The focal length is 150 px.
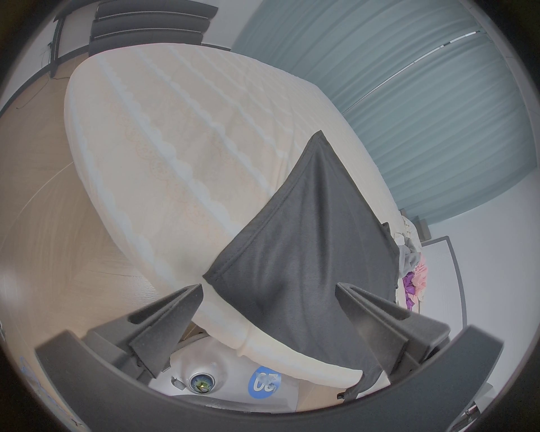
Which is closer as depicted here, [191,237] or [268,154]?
[191,237]

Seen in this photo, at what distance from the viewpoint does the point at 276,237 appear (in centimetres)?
17.0

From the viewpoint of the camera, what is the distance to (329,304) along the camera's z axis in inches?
7.21

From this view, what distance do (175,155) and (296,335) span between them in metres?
0.240

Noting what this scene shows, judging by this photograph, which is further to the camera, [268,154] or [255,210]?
[268,154]

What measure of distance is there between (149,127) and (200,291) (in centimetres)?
17.5

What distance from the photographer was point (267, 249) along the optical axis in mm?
158

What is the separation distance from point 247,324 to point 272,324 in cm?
2.6

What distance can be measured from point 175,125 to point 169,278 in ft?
0.548

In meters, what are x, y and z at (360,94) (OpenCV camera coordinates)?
(0.875, -1.168, 1.002)

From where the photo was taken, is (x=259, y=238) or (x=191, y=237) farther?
(x=259, y=238)

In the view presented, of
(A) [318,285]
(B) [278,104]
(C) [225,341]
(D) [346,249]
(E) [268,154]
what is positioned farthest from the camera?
(B) [278,104]

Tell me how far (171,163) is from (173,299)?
0.124 metres

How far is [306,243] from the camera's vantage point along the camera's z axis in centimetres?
19.6

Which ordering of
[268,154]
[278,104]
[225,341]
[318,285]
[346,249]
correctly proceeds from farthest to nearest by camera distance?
[278,104], [346,249], [268,154], [318,285], [225,341]

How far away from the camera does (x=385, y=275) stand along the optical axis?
362 mm

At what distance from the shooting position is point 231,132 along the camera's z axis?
0.186 metres

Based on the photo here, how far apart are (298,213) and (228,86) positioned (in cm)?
28.2

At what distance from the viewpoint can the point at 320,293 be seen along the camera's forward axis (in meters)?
0.180

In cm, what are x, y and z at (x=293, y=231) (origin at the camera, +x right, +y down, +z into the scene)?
(3.2, 2.0, 18.8)

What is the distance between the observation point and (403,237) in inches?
22.88

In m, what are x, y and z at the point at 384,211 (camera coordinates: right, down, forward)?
(0.563, -0.021, 0.604)

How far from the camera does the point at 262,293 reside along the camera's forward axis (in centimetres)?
13.6
